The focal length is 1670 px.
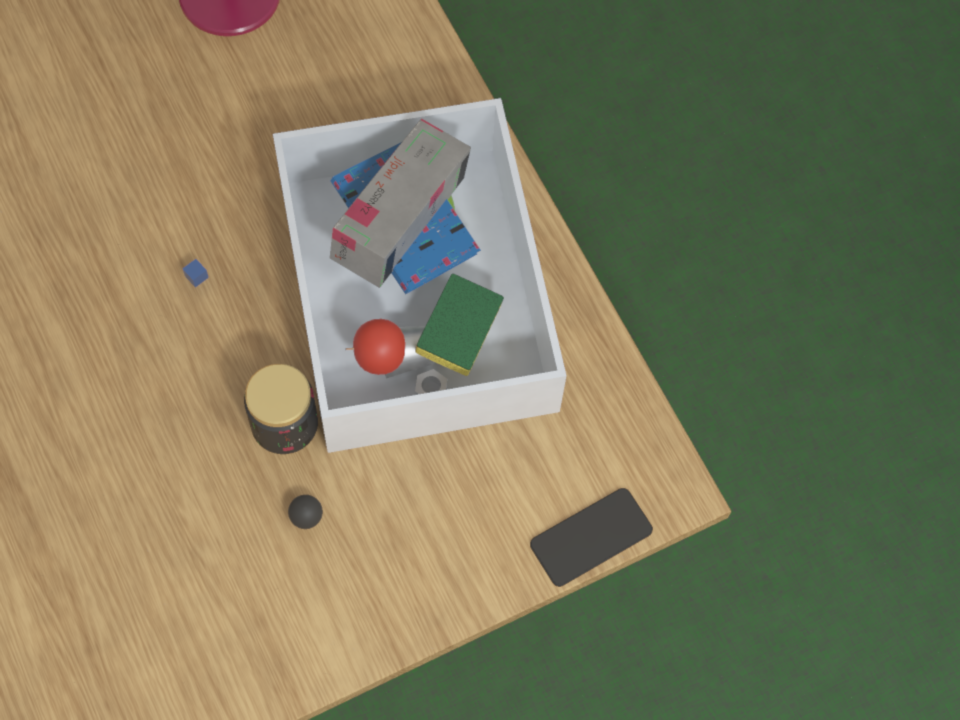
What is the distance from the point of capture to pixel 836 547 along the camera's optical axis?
3.010m

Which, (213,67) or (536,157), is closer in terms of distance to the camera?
(213,67)

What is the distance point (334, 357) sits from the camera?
2163mm

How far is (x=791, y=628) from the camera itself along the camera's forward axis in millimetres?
2949

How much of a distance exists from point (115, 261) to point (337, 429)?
1.346 ft

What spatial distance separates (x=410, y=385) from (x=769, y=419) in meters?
1.144

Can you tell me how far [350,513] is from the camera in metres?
2.084

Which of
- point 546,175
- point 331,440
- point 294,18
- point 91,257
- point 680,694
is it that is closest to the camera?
point 331,440

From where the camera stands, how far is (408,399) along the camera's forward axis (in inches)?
79.40

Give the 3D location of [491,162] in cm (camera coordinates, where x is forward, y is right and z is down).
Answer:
(228.3, 1.6, -27.0)

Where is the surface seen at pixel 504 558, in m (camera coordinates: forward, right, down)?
(2.066, 0.030, 0.245)

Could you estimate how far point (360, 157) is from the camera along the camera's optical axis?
7.339 ft

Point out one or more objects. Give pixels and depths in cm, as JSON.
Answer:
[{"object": "phone", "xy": [591, 537], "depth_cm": 207.1}, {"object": "jar", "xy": [281, 409], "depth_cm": 202.2}]

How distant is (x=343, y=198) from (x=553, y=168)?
48.89 inches

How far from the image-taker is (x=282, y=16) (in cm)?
237.1

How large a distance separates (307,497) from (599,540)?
0.364 metres

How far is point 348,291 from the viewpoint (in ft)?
7.220

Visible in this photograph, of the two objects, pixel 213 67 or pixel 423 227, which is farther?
pixel 213 67
